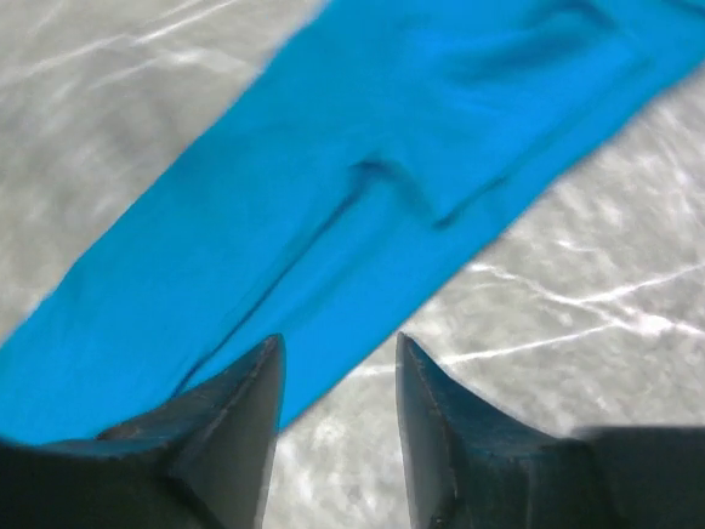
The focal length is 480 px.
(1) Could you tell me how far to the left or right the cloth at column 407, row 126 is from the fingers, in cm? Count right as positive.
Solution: 3.9
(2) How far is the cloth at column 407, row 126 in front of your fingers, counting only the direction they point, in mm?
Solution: 214
